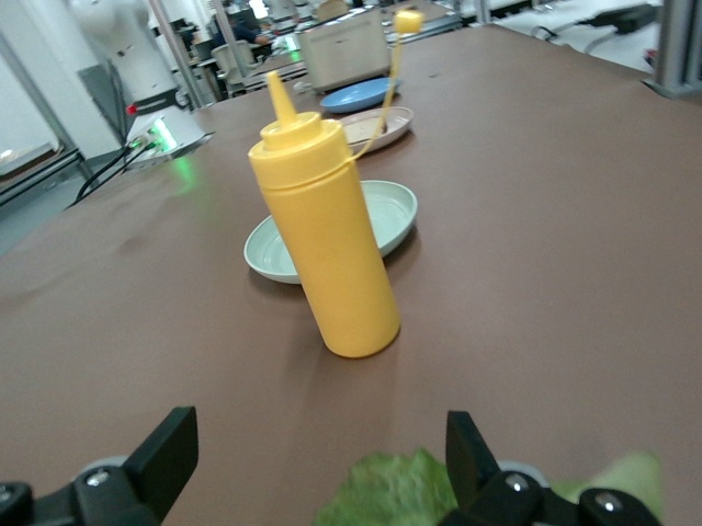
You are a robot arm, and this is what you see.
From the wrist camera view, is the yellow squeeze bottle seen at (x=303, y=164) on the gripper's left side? Yes.
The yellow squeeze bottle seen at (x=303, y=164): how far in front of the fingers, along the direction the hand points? The yellow squeeze bottle seen at (x=303, y=164): 9.3 centimeters.
